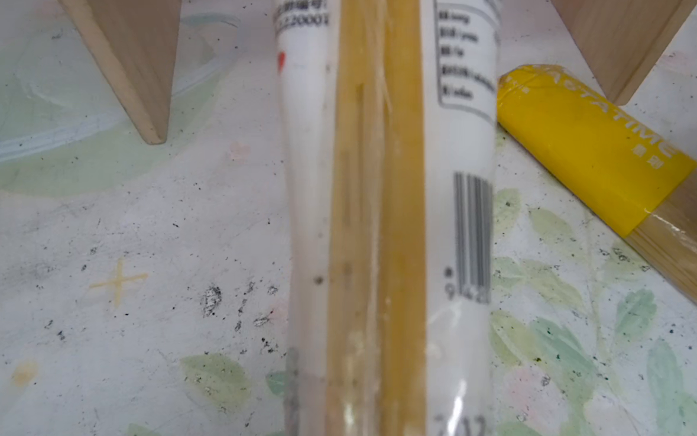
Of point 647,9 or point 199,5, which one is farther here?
point 199,5

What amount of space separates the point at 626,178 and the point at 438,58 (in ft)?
0.85

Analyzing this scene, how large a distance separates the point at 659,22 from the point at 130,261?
40.4 cm

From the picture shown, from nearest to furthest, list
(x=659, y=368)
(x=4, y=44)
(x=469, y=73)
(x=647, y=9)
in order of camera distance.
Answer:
(x=469, y=73) < (x=659, y=368) < (x=647, y=9) < (x=4, y=44)

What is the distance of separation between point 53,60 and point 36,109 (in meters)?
0.05

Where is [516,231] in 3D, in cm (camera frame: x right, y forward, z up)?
(12.1, 27.5, -0.9)

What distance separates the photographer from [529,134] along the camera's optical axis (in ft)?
0.98

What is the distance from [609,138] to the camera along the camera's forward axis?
0.911ft

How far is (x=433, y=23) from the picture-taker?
77mm

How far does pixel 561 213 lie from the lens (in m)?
0.28

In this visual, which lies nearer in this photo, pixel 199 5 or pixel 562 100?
pixel 562 100

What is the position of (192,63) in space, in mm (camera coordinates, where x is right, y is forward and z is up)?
(-131, 371, 121)

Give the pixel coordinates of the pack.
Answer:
(388,282)

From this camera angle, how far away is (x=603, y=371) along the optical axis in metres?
0.22

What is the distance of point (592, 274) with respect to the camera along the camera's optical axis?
0.26 m

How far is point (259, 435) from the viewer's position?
0.699 feet

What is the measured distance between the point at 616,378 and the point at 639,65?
23.4 centimetres

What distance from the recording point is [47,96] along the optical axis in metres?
0.35
